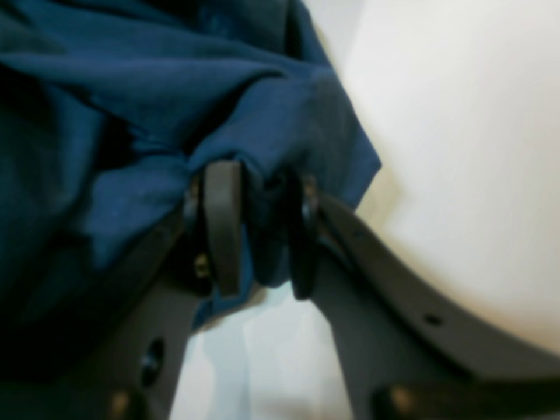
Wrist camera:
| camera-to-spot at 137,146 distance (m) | 0.144 |
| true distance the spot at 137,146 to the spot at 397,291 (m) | 0.128 |
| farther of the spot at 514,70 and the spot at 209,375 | spot at 514,70 |
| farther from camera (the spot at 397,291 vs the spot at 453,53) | spot at 453,53 |
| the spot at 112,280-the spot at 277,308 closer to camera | spot at 112,280 |
